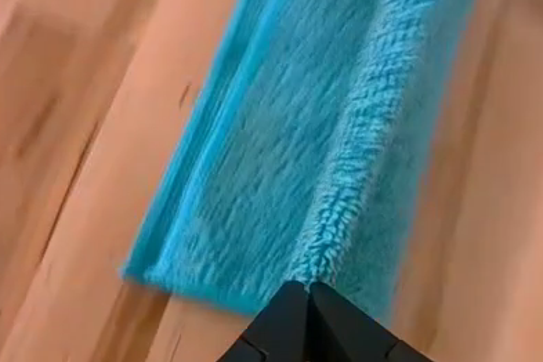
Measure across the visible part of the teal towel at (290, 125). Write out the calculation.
True size ≈ 9.4 cm
Edges: (198, 101), (425, 162)
Size in pixels = √((425 − 198)² + (162 − 101)²) = 235 px
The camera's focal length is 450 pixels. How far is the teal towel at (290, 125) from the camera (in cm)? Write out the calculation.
Distance = focal length × true size ÷ size in pixels = 450 × 9.4 ÷ 235 = 18.0 cm
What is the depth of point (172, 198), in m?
0.16
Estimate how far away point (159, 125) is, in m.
0.17
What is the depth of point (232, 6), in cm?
17.9
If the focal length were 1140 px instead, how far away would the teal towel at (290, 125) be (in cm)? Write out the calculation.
Distance = focal length × true size ÷ size in pixels = 1140 × 9.4 ÷ 235 = 45.6 cm
